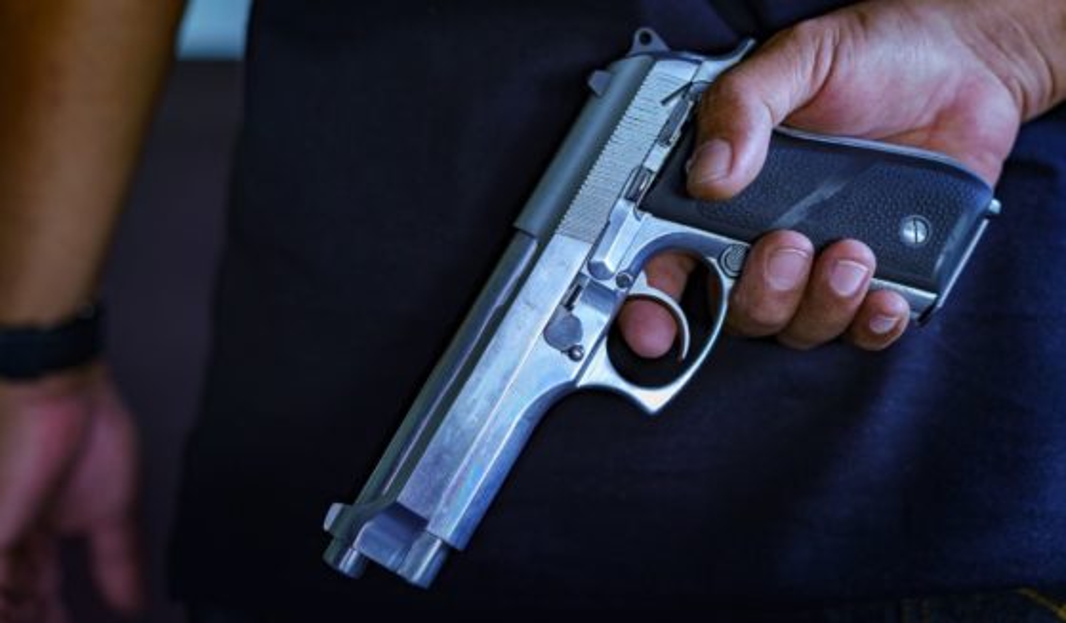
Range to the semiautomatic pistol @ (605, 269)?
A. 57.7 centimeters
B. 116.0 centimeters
A.
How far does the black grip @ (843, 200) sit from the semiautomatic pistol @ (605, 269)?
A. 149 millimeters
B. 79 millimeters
B.
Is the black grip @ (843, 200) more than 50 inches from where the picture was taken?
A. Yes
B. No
B.
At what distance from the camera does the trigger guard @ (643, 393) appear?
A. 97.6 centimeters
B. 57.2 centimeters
B.
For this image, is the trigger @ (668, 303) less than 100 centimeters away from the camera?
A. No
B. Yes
B.
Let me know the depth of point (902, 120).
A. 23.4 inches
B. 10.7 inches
A.
